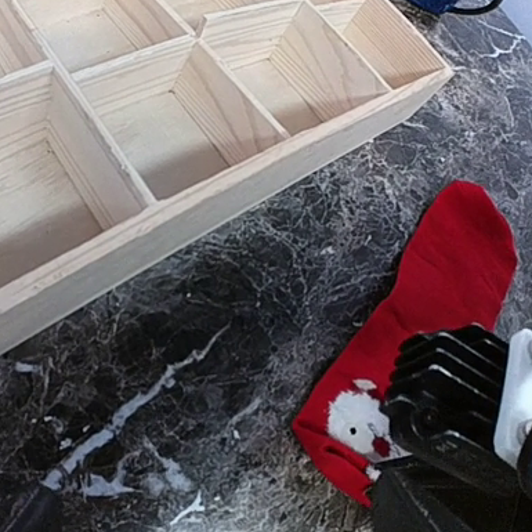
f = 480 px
| gripper tip distance to the pale wooden six-compartment tray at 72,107 | 14.5cm |
| sideways alignment to the red fabric sock at 459,259 | Right 15.5cm |
